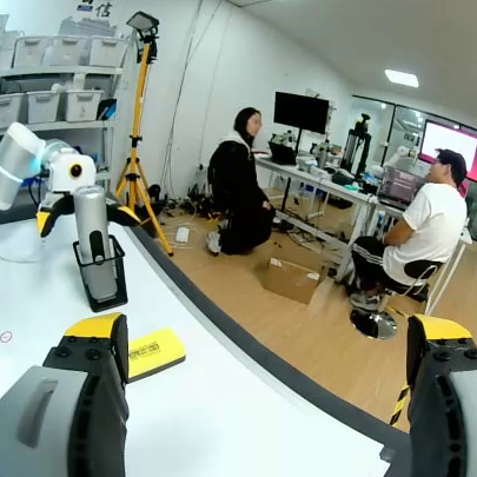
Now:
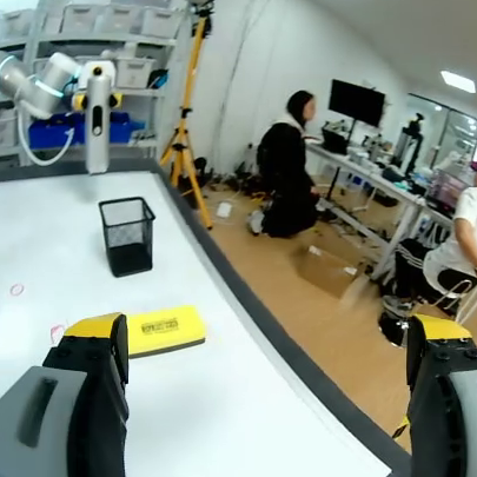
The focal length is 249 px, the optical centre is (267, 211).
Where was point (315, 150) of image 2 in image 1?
[264, 164]
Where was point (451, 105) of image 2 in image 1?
[396, 101]
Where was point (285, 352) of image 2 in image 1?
[259, 358]
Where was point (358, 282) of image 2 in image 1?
[323, 285]
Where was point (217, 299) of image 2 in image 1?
[190, 320]
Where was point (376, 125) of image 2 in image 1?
[322, 131]
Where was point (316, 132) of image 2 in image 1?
[263, 146]
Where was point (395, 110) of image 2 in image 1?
[340, 113]
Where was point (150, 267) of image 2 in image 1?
[125, 300]
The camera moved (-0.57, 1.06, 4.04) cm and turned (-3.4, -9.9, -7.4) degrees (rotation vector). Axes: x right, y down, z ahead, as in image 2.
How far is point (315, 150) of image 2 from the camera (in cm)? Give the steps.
Match in image 1: (264, 164)
Lens distortion: small
Corrected for the turn = (264, 164) rotated by (3.4, 9.9, 7.4) degrees = (315, 151)
Parallax in y = 151 − 150 = 1 px, too small to triangulate
Estimated depth ≈ 211.0 cm
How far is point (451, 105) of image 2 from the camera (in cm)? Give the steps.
Match in image 1: (396, 101)
Lens distortion: too large to triangulate
Estimated depth ≈ 394.2 cm
